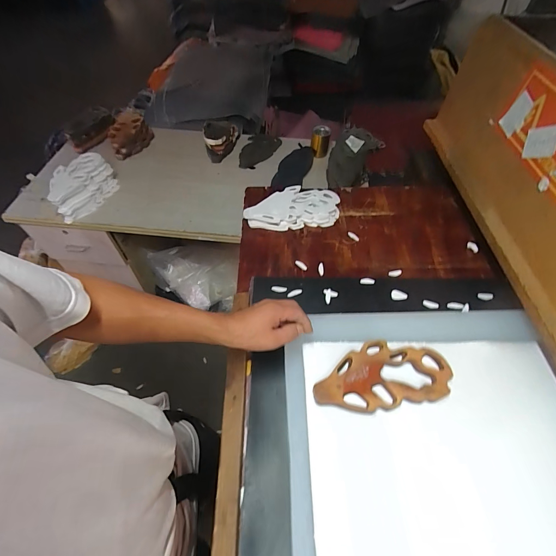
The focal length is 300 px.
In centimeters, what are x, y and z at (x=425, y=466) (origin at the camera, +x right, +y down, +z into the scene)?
(27.2, 34.8, 57.0)

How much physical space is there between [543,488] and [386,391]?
31.7cm

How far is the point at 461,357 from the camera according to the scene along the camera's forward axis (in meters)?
0.561

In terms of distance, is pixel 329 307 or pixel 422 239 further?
pixel 422 239

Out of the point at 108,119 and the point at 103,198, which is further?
the point at 108,119

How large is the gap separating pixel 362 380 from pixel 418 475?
0.244 metres

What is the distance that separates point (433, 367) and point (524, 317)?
233 millimetres

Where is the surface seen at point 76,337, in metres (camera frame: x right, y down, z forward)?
(-0.259, 0.076, 0.386)

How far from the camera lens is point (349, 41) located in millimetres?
2213

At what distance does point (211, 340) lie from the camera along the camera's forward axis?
44.7 cm

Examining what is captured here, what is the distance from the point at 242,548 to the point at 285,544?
0.062m

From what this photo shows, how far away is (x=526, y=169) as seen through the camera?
23.23 inches

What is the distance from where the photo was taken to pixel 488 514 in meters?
0.516

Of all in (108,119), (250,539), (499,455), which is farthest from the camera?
(108,119)

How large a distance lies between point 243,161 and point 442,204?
697 millimetres

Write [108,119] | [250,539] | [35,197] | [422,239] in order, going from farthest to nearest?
[108,119]
[35,197]
[422,239]
[250,539]

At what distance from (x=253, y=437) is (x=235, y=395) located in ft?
0.234

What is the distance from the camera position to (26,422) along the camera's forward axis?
207 mm

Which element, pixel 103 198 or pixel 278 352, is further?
pixel 103 198

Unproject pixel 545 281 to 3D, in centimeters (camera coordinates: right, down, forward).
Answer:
(47.6, 0.6, 54.8)

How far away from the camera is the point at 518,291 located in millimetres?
569

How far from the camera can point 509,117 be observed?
2.026ft

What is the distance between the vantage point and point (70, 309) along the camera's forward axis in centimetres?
33.0
